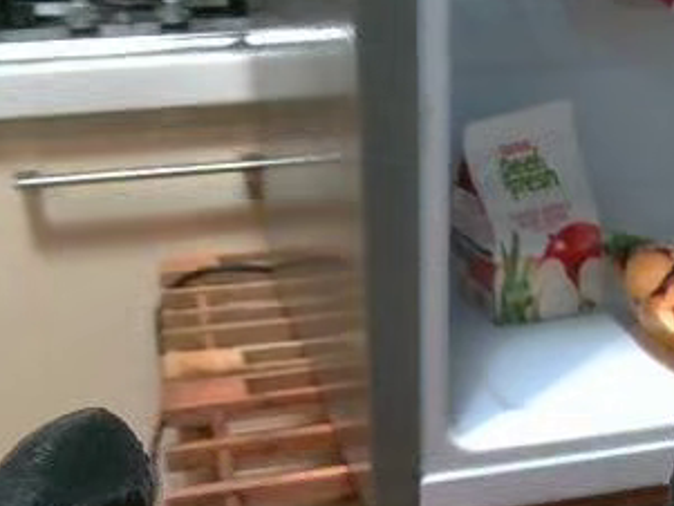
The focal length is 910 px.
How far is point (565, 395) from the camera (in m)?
0.455
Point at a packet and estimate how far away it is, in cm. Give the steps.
Position in the image: (527, 238)
Edges: (502, 117), (542, 319)
Apparent size = sqrt((542 - 502)**2 + (319 - 117)**2) = 206 px
True size ~ 11.6 cm
Distance = focal length * true size / apparent size = 910 * 11.6 / 206 = 51.2 cm
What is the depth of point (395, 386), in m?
0.385
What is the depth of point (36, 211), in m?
0.754
